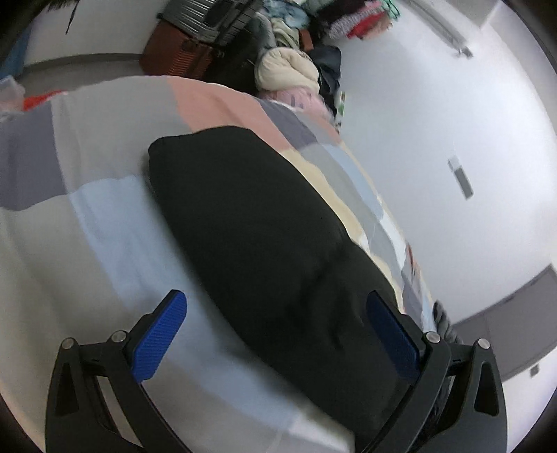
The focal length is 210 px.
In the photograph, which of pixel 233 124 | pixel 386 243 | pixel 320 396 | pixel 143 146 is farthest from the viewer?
pixel 386 243

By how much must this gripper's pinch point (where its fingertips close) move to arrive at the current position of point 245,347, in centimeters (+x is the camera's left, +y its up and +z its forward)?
(2.2, -5.1, 0.8)

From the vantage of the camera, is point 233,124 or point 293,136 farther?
point 293,136

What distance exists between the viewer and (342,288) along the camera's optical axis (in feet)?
0.46

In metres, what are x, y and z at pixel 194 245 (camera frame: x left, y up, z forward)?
(0.052, -0.010, 0.130)

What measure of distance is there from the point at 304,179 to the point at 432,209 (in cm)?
163.5

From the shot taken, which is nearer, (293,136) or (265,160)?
(265,160)

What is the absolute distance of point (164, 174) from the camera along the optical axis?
133 millimetres

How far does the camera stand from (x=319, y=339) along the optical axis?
12.3 centimetres

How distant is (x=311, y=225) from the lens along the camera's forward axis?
159 mm

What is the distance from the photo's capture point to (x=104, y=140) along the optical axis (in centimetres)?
12.5

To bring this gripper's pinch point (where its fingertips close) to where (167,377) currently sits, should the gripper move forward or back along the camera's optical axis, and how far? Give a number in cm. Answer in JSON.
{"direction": "back", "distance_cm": 3.7}

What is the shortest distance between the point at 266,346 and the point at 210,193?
4.26 inches

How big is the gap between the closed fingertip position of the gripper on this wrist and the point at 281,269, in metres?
0.01

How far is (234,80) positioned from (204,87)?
1.06 metres

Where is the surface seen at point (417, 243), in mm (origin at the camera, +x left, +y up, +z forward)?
(-1152, -110, 1481)

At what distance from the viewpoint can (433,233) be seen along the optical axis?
1.38 meters

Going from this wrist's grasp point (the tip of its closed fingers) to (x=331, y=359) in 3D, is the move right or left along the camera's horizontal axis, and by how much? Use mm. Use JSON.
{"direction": "right", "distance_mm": 37}

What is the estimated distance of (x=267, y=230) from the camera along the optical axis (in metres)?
0.14

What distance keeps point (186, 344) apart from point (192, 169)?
0.12 meters

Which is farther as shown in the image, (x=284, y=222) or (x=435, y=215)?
(x=435, y=215)

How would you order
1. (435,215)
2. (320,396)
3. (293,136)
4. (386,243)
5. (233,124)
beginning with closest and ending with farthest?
(320,396) < (233,124) < (293,136) < (386,243) < (435,215)

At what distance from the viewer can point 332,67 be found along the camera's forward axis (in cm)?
108.7

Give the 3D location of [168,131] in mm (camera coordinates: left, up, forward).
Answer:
(109, 99, 181)

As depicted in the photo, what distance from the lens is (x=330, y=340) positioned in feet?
0.41

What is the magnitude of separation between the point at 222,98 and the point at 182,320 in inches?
12.65

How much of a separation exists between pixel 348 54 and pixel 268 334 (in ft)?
5.85
